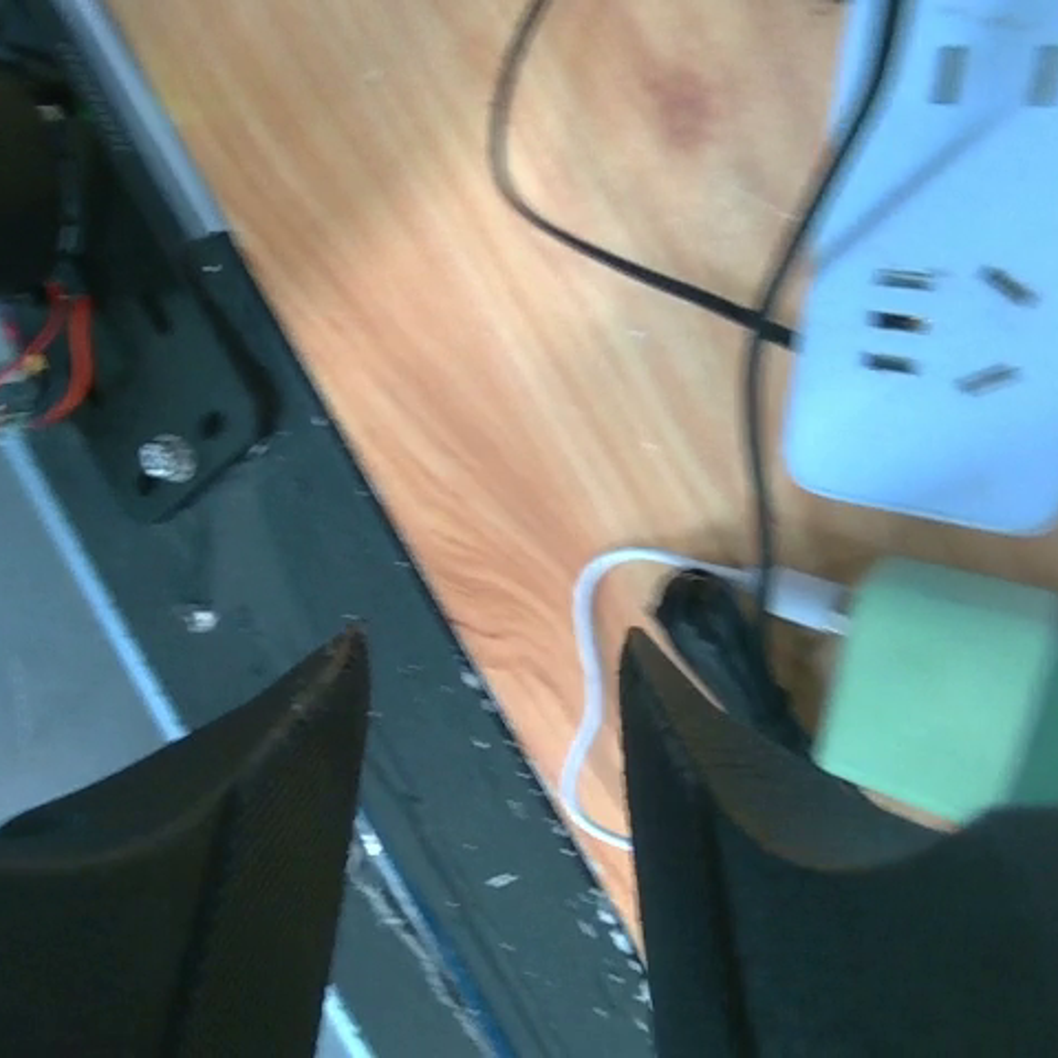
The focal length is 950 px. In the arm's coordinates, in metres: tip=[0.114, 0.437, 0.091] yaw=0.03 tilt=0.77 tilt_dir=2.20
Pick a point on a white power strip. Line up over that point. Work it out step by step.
White power strip: pixel (984, 225)
Where the gripper would land: (661, 538)
Error right in the image ≈ 0.061 m
Error up in the image ≈ 0.063 m
Image right, in the arm's axes = (cos(yaw), sin(yaw)) = (cos(0.03), sin(0.03)) = (1.000, 0.030)
Image up, in the arm's axes = (-sin(yaw), cos(yaw)) = (-0.030, 1.000)
Move = error right × image right + error up × image up = 0.061 × (1.000, 0.030) + 0.063 × (-0.030, 1.000) = (0.059, 0.065) m
Target = tip + move = (0.114, 0.437) + (0.059, 0.065) = (0.173, 0.502) m
Distance to move = √(0.059² + 0.065²) = 0.088 m
Already lined up (within 0.02 m)? 0.088 ≥ 0.02, so no
